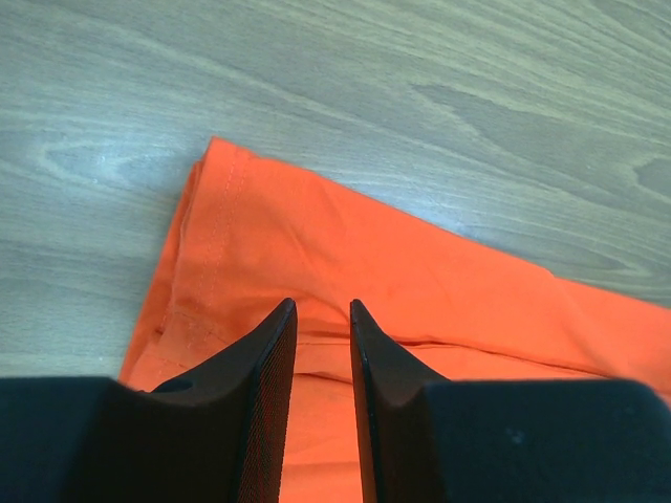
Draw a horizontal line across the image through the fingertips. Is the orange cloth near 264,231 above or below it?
In the image, the orange cloth near 264,231 is above the fingertips.
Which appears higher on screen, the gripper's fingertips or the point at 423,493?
The gripper's fingertips are higher in the picture.
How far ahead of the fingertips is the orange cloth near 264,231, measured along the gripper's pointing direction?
56 mm in the pointing direction.
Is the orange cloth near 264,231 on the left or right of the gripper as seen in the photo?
left
